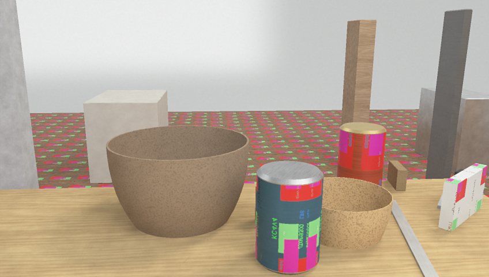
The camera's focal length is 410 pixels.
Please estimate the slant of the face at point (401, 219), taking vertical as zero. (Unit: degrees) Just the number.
90
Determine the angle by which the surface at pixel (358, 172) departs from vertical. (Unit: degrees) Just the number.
0
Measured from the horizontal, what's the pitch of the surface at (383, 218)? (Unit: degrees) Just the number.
83
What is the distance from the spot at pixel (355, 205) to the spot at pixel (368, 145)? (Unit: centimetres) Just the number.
11
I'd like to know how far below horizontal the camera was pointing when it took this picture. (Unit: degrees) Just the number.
14
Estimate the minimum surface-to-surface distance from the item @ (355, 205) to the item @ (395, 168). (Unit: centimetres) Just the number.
13
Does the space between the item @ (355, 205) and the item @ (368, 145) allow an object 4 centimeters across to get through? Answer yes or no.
Yes
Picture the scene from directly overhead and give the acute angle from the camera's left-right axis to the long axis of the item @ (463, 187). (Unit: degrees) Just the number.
43
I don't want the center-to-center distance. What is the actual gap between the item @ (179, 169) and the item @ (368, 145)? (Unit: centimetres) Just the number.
17
